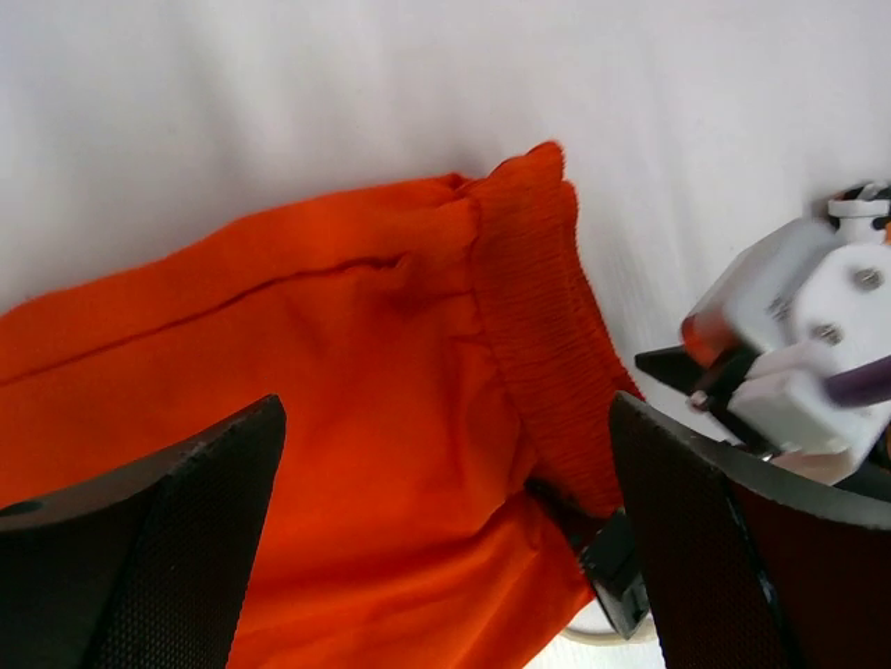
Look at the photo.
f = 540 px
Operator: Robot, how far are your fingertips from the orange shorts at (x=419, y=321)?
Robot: 3.6 inches
